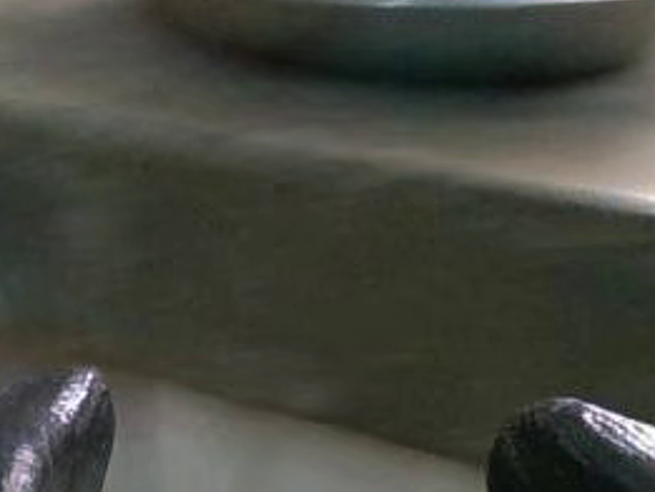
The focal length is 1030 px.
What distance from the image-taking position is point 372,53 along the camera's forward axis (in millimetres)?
254

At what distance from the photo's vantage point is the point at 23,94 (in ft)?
0.844

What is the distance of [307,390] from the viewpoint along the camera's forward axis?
0.839 feet

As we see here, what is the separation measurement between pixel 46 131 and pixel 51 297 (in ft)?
0.160

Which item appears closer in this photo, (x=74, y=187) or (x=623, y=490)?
(x=623, y=490)

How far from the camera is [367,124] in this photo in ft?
0.798

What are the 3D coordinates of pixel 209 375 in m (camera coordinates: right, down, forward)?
(-0.031, 0.034, 0.265)

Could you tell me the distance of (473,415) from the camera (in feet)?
0.788

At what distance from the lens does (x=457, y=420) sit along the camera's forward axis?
9.54 inches

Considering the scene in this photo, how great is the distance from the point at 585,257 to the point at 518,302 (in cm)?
1.8

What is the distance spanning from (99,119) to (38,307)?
6.1 cm

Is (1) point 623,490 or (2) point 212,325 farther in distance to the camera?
(2) point 212,325

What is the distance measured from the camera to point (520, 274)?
0.725ft

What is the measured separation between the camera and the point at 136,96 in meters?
0.258

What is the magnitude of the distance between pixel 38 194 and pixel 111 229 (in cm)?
2.2

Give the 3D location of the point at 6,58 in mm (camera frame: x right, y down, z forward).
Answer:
(-91, -53, 283)

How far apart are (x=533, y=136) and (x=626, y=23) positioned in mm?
40

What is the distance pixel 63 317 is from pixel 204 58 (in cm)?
8.2

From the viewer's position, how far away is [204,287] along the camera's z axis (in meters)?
0.252

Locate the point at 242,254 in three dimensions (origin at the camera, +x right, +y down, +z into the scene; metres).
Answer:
(-0.021, 0.002, 0.244)

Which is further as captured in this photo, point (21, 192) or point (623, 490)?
point (21, 192)
